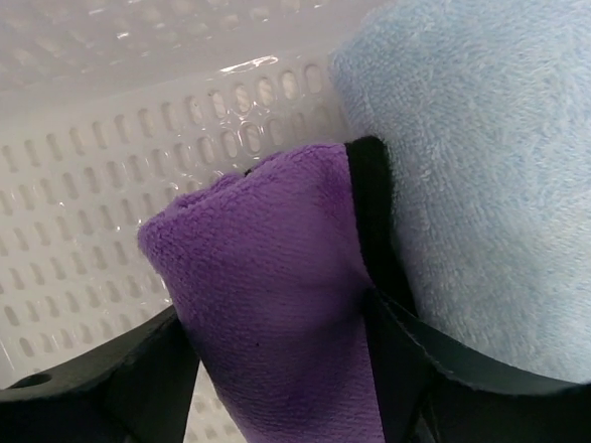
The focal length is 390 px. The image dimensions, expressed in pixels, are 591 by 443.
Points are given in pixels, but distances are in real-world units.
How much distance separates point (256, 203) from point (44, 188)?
0.335 feet

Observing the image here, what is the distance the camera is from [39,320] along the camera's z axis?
0.170 metres

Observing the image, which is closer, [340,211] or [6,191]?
[340,211]

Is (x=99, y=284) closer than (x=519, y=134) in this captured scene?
No

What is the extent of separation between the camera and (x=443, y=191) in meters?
0.100

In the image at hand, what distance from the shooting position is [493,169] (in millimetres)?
94

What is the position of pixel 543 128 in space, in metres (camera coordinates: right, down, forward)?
(0.059, -0.022, 0.090)

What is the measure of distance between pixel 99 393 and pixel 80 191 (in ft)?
0.354

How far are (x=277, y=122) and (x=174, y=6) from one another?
0.168 ft

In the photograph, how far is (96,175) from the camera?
154mm

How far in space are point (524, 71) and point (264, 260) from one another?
79 mm

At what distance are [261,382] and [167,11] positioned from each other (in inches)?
4.95

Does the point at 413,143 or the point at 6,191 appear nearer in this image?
the point at 413,143

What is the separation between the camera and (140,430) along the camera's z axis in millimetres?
87

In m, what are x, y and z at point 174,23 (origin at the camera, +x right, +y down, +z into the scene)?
(-0.042, -0.068, 0.137)

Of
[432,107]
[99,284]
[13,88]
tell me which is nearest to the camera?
[432,107]

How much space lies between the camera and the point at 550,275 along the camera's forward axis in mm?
94

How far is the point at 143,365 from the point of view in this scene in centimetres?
8.9

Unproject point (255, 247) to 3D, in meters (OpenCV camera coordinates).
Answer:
(-0.011, 0.007, 0.106)

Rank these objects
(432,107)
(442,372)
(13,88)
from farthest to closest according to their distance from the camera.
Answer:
(13,88) → (432,107) → (442,372)

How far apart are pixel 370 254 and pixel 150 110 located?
9.7 cm

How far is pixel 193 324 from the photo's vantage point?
0.370 ft

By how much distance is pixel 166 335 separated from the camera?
10.4cm
